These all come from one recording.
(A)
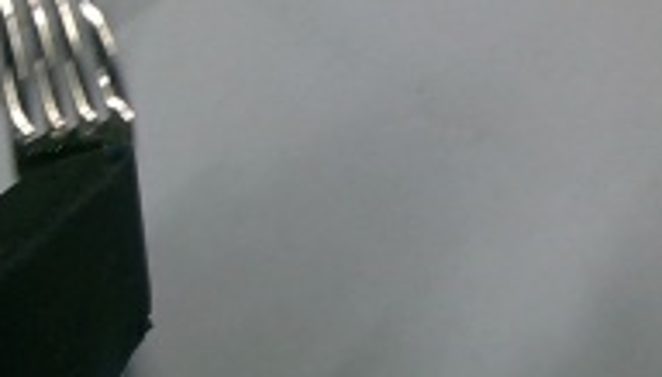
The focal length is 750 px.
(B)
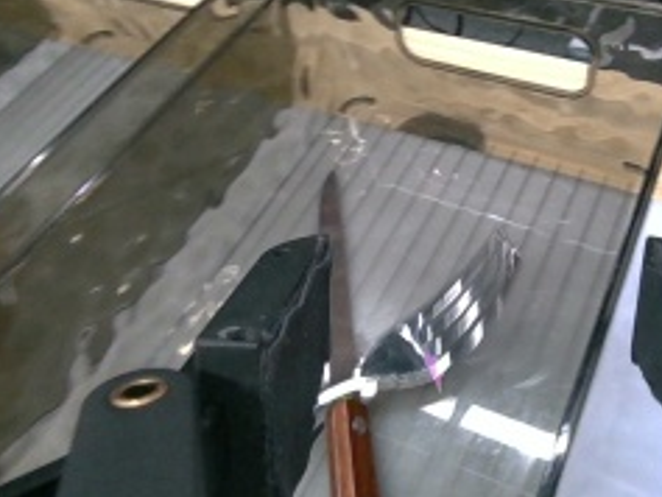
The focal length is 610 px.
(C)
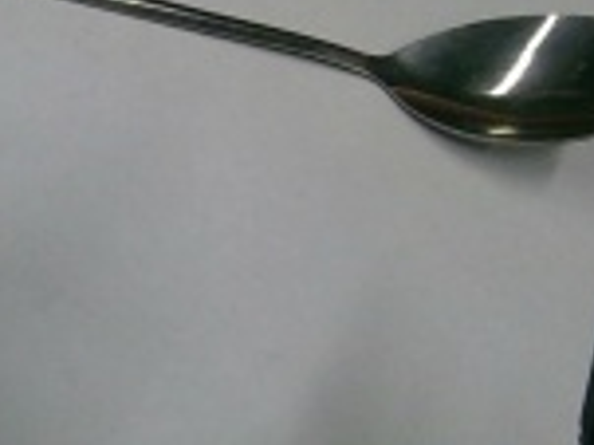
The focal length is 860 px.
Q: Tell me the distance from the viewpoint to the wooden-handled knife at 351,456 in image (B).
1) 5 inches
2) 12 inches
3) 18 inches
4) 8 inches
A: 4) 8 inches
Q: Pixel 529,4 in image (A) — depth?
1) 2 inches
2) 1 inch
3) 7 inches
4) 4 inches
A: 3) 7 inches
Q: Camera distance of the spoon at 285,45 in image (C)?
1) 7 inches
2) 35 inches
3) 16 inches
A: 1) 7 inches
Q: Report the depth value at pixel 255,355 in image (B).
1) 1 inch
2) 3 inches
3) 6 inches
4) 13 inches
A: 2) 3 inches
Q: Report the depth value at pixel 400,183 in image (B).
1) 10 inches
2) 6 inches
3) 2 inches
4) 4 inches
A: 1) 10 inches
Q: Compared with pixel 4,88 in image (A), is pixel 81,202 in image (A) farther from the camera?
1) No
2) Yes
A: 1) No
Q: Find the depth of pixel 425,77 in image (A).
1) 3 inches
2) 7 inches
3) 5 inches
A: 2) 7 inches
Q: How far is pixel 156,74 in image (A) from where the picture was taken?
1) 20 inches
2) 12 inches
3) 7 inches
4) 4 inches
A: 3) 7 inches
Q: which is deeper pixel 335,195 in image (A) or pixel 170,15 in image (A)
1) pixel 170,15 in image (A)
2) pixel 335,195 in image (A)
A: 1) pixel 170,15 in image (A)
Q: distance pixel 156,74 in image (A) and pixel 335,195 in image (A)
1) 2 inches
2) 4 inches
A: 1) 2 inches
